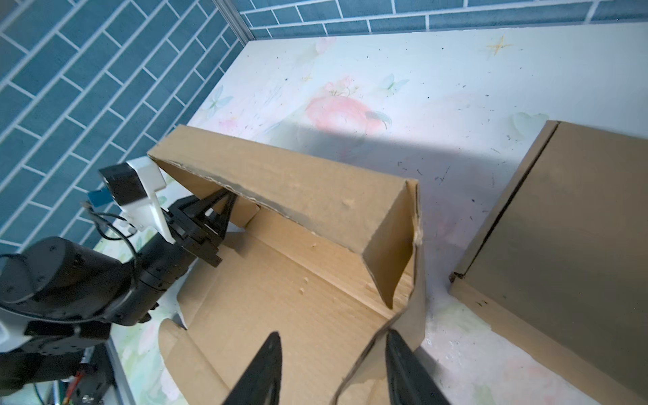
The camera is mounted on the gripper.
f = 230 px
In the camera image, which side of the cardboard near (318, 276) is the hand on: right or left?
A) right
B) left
A)
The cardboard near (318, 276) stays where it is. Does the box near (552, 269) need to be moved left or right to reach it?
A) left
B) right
A)
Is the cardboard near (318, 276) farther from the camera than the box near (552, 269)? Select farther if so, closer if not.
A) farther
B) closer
A)
